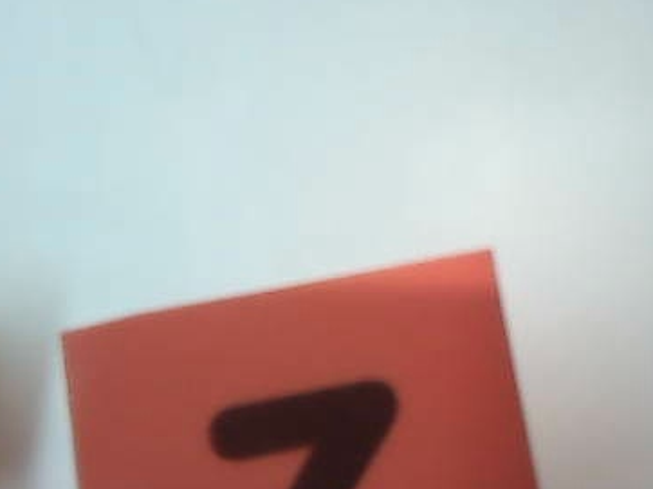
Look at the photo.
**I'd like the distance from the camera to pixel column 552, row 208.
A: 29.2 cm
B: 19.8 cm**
B

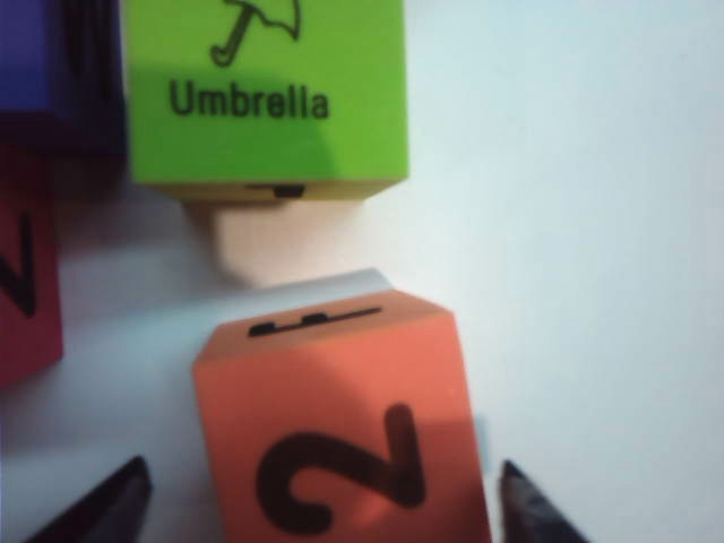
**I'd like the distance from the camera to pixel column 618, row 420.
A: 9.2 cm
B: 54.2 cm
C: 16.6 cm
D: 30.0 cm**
C

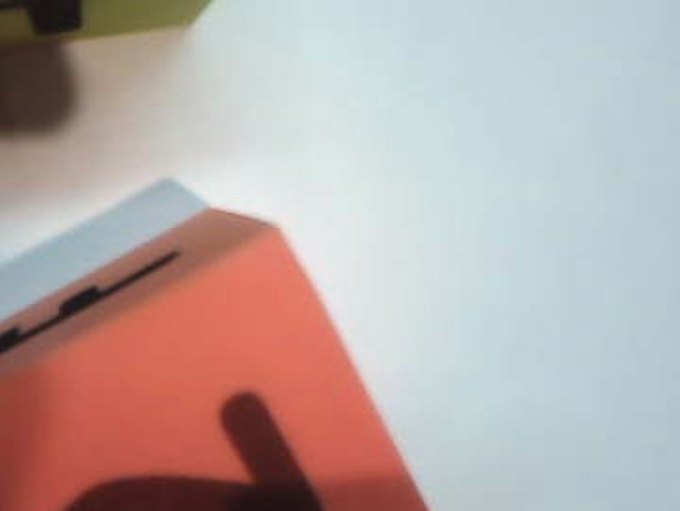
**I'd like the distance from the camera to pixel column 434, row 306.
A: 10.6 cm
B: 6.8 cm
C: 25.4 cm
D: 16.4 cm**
D

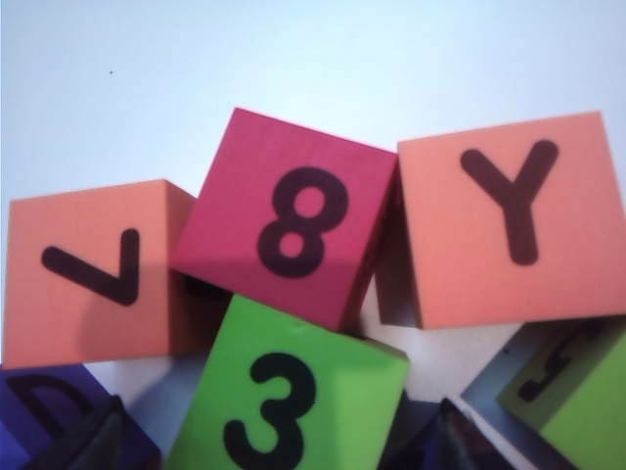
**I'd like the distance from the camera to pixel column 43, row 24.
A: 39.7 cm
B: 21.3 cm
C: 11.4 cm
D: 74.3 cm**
B

